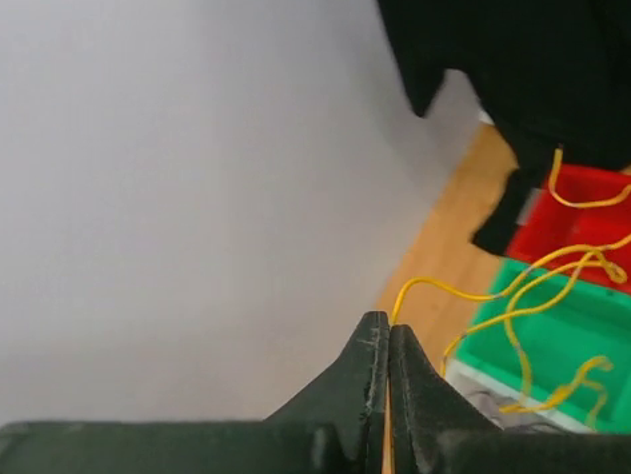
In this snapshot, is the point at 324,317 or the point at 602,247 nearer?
the point at 602,247

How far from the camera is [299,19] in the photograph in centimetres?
64.3

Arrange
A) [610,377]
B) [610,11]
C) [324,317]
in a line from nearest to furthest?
[610,377]
[610,11]
[324,317]

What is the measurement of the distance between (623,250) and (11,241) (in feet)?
1.97

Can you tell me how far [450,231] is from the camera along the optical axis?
2.538 ft

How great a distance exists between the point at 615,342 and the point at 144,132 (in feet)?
1.67

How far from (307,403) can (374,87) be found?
66.7 cm

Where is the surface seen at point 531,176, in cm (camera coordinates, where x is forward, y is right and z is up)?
(62.9, 24.4, 6.8)

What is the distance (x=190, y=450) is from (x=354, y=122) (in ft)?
2.29

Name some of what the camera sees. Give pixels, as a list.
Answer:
- yellow cable (592,255)

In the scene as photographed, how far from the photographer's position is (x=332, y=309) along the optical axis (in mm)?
764

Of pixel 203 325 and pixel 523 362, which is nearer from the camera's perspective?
pixel 523 362

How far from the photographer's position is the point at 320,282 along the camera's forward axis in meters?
0.74

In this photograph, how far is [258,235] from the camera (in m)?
0.68

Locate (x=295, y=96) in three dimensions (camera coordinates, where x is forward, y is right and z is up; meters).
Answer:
(0.662, -0.020, 0.157)

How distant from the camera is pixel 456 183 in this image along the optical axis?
0.81m

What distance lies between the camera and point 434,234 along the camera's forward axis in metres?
0.79

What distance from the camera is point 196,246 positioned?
0.64 m
